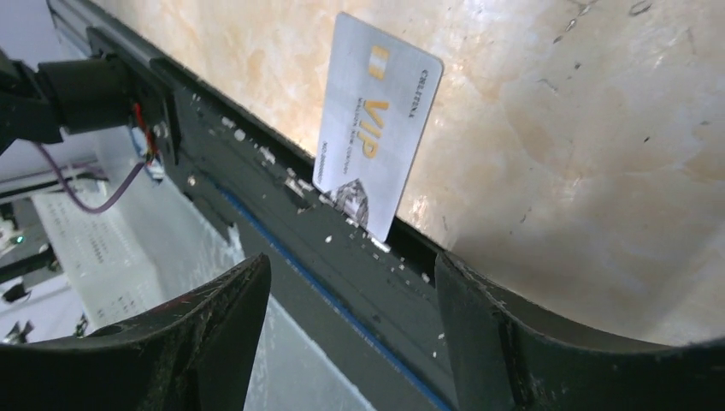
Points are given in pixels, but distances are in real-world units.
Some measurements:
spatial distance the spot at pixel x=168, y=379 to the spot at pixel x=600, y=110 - 116 millimetres
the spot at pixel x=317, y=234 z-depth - 212 millimetres
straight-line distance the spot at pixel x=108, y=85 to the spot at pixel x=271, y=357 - 285 millimetres
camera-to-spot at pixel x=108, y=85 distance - 326 millimetres
